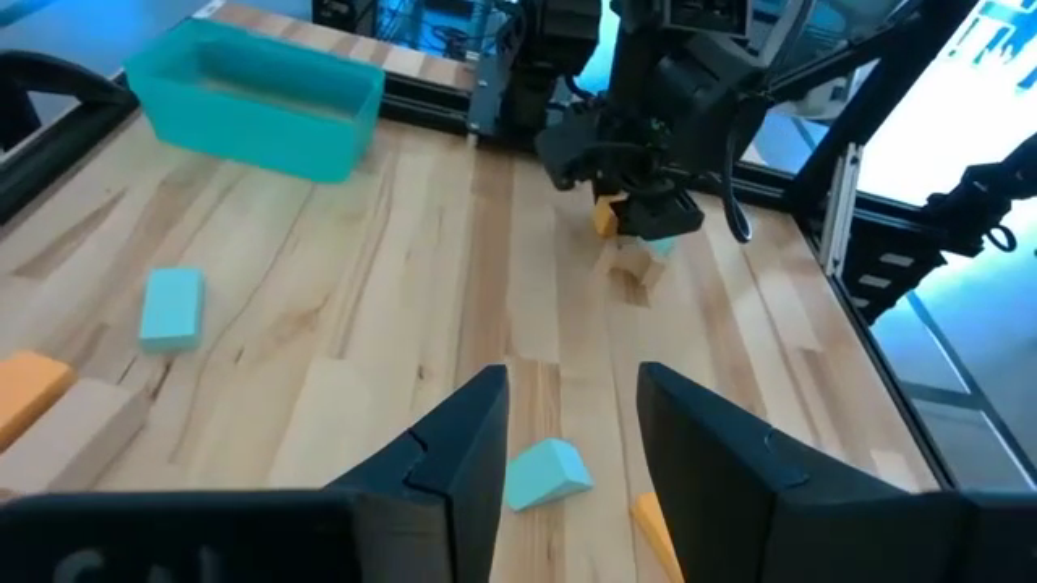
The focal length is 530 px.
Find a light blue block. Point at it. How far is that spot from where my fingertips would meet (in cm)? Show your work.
Where the fingertips would meet: at (572, 389), depth ≈ 11.0 cm
Light blue block: at (548, 475), depth ≈ 31.8 cm
Ahead = object depth - fingertip depth = 31.8 - 11.0 = 20.8 cm
Right of the fingertips ≈ 0.5 cm
Down from the fingertips ≈ 8.9 cm
Distance = √(ahead² + right² + down²) = √(20.8² + 0.5² + 8.9²) = 22.6 cm
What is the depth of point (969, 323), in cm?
215.2
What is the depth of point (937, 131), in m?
2.672
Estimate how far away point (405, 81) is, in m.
0.604
